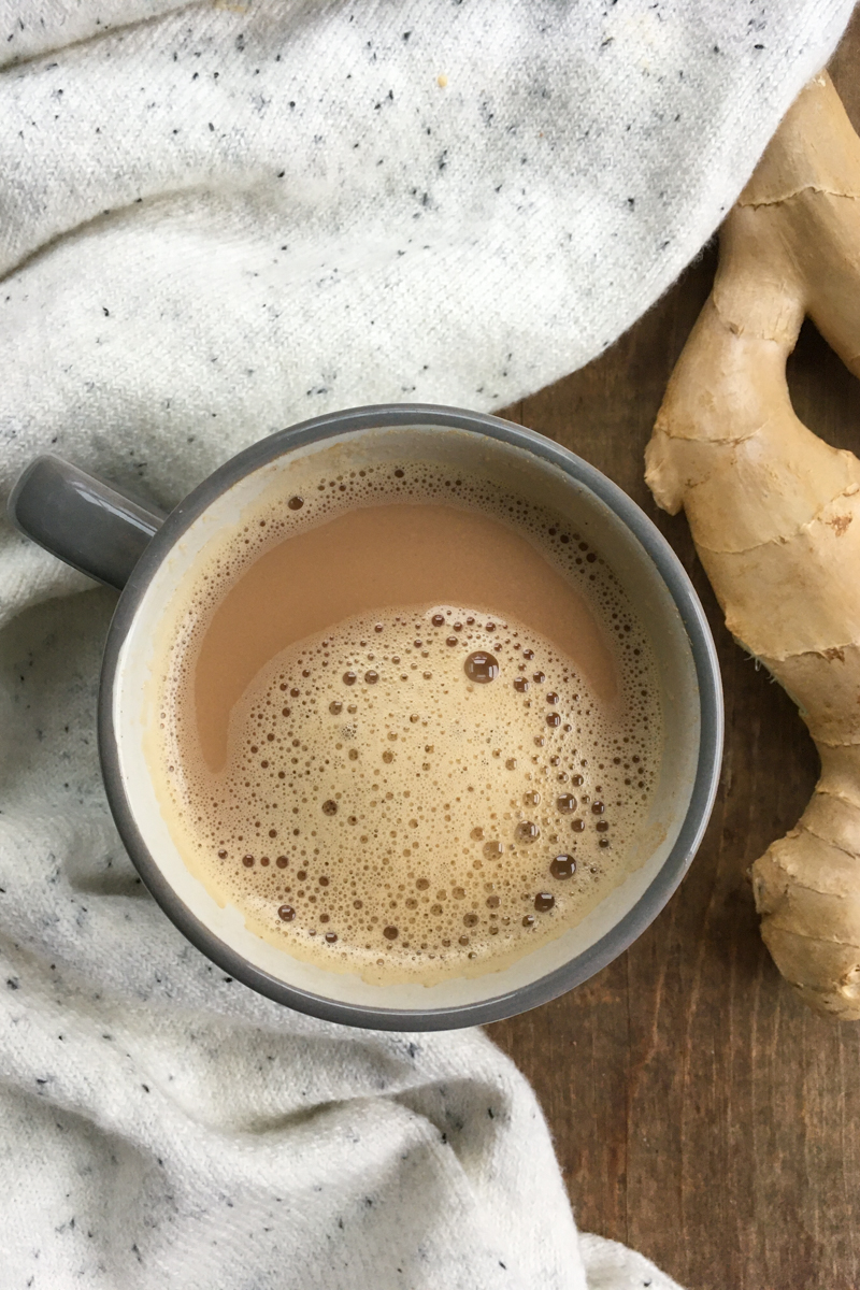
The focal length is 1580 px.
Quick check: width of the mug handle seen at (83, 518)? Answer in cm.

About 1.3 centimetres

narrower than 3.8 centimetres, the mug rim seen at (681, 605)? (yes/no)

No

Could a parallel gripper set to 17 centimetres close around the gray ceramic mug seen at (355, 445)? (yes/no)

Yes

